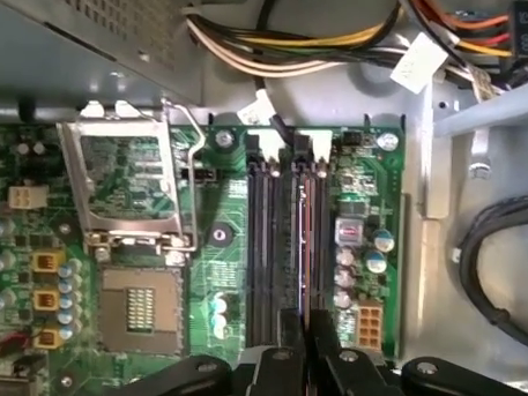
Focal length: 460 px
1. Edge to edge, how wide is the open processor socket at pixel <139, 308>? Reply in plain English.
The breadth of the open processor socket at pixel <139, 308> is about 1.6 inches.
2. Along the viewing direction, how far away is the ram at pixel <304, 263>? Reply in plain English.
In this image, the depth of the ram at pixel <304, 263> is roughly 7.7 inches.
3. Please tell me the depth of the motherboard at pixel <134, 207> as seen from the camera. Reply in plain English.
The camera is separated from the motherboard at pixel <134, 207> by 8.3 inches.
